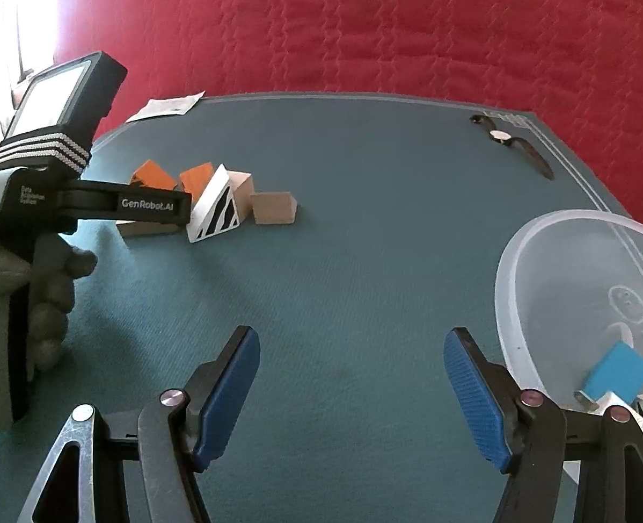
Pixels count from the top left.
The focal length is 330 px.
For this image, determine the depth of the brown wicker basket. Not found
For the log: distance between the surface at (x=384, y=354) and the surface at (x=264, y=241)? 11.9 centimetres
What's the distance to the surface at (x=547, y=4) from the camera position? 33.9 centimetres
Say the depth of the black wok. Not in this picture
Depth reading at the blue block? 11.1 centimetres
